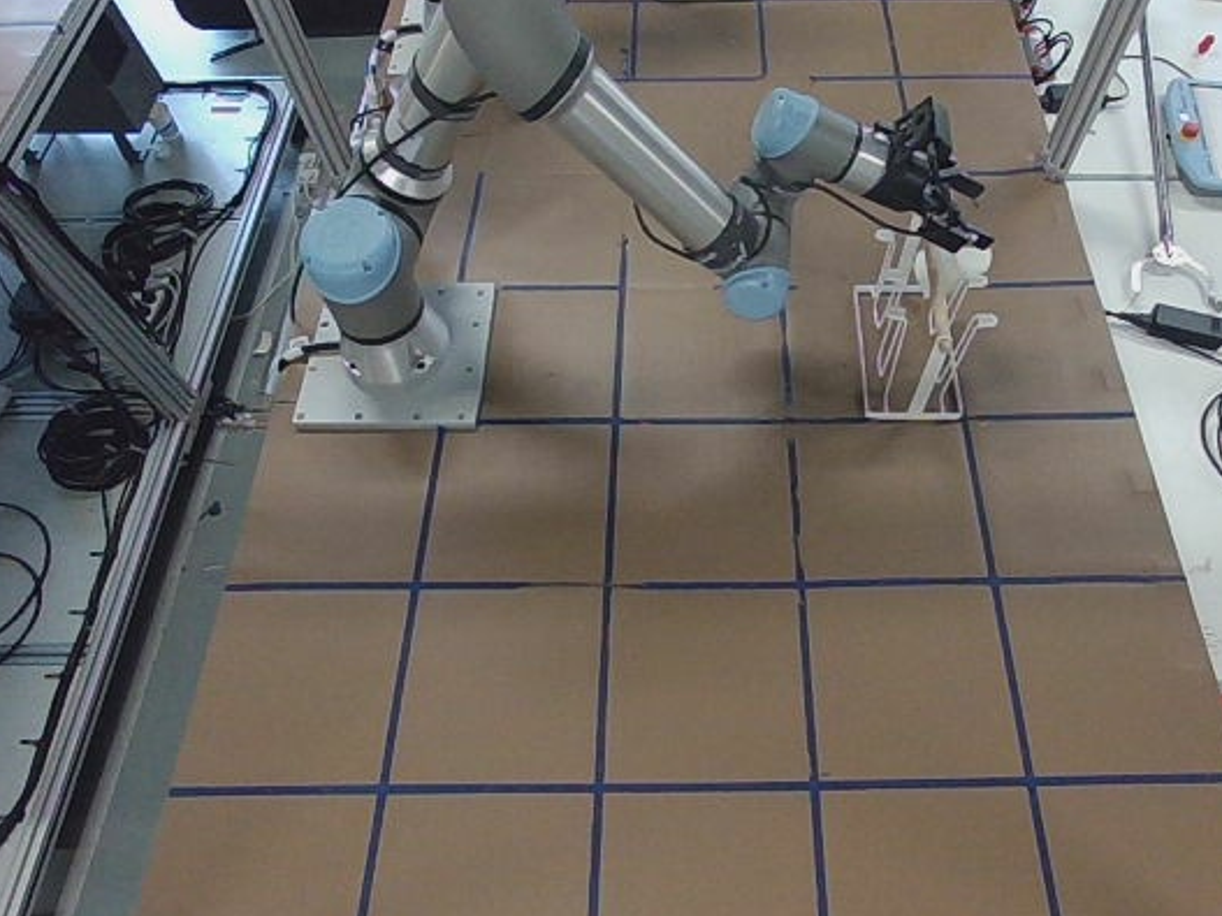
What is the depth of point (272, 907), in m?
0.890
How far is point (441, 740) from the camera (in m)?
0.974
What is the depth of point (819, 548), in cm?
108.5
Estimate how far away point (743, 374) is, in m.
1.220
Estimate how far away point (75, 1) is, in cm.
163.0
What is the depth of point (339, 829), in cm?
92.8
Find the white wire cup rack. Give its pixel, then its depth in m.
(907, 369), 1.212 m
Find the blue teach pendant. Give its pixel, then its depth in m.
(1218, 137), 1.519 m
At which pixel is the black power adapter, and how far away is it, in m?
(1186, 323), 1.331 m
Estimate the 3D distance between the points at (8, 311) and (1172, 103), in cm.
261.2
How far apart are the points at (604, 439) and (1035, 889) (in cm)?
73.0
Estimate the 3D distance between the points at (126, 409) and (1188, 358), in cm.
215.4
